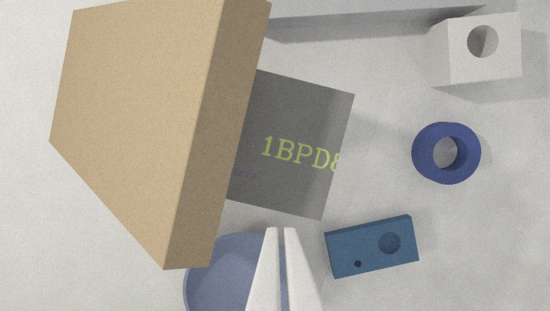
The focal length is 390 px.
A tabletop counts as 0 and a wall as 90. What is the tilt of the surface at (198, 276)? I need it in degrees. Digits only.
44
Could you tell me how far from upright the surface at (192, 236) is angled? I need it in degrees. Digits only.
52
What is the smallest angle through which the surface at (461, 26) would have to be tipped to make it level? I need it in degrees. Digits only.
0
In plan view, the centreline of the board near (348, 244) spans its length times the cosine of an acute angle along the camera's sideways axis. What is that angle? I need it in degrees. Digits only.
12
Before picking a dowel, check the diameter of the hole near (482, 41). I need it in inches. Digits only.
1
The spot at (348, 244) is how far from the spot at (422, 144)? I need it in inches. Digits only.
5
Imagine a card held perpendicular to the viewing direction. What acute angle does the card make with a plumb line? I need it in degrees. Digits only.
83
